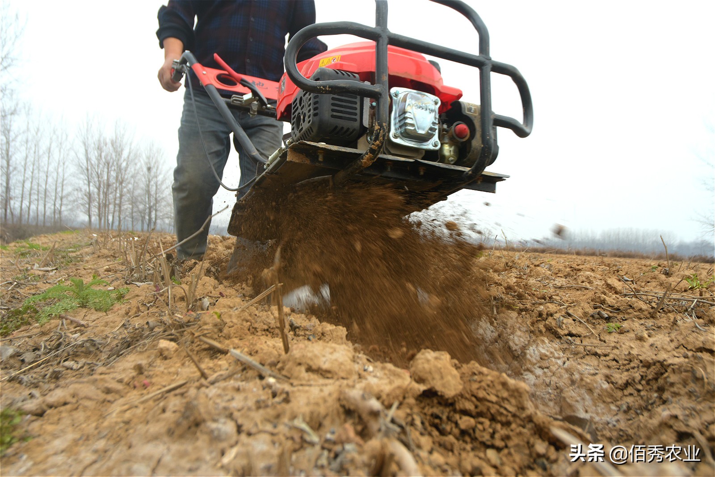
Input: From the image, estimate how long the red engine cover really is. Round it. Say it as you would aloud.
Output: forty-eight centimetres
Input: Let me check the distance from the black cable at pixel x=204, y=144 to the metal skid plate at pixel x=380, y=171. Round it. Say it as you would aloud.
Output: eighty-five centimetres
